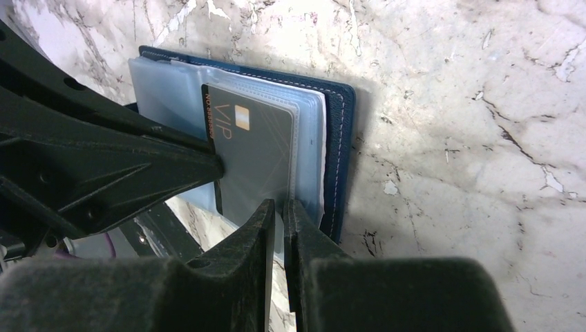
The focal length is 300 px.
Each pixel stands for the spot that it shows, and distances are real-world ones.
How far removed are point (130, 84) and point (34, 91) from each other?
12.9 cm

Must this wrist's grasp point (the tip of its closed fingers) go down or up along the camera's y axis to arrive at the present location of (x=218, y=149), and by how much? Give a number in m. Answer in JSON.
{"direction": "up", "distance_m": 0.029}

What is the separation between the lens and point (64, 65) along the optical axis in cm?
36.5

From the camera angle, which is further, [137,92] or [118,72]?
[118,72]

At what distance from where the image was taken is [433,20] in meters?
0.095

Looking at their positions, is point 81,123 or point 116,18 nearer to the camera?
point 81,123

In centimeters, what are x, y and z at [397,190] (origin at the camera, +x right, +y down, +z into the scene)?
(4.1, 0.9, 11.8)

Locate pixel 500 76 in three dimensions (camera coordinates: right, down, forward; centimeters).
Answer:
(6.1, -2.7, 8.7)

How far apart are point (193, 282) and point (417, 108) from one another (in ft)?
0.309

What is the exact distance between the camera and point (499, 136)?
0.300 ft

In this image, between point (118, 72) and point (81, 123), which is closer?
point (81, 123)

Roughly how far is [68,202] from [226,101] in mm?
92

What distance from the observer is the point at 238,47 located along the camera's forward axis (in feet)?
0.512

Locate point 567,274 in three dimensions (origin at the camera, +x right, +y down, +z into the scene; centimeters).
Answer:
(8.2, 3.2, 8.9)

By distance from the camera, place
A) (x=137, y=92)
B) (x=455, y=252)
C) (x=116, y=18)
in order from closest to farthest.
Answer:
(x=455, y=252) < (x=137, y=92) < (x=116, y=18)

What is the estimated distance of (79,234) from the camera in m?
0.156

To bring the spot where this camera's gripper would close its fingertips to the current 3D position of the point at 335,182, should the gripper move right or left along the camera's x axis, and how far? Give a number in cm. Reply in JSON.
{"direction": "right", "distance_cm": 2.4}

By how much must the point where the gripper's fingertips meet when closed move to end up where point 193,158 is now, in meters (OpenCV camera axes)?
(-0.047, -0.023, 0.010)

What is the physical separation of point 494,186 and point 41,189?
0.188m

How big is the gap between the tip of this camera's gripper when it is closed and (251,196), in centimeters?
2.5

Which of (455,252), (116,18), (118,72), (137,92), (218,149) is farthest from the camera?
(118,72)

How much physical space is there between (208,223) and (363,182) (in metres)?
0.143

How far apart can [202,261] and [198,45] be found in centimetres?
14.6

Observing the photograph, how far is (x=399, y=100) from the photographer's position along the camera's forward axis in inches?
4.28

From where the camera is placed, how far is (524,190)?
91mm

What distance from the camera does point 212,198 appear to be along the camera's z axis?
0.635 feet

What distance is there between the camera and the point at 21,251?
0.141 metres
